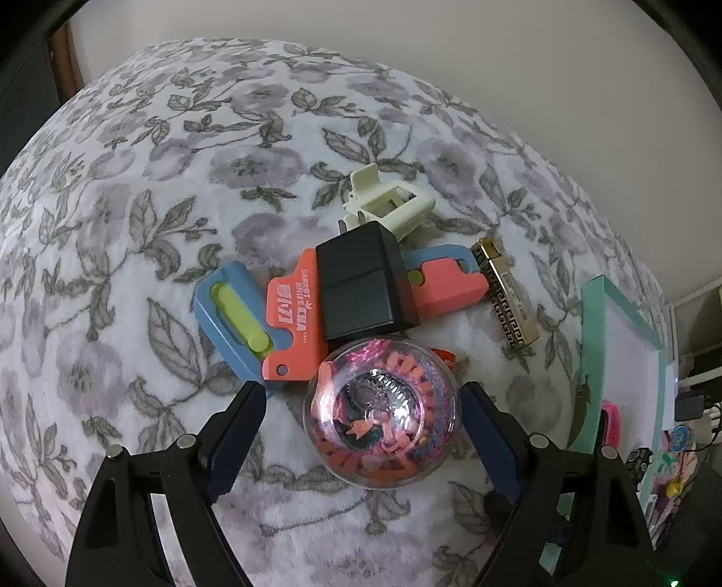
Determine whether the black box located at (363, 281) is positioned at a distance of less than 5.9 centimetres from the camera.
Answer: No.
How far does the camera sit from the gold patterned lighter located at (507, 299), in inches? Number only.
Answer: 6.6
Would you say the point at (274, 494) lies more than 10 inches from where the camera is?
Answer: No.
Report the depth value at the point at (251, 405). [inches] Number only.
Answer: 3.3
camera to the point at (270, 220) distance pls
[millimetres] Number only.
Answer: 166
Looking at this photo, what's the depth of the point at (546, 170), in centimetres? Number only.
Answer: 27.4
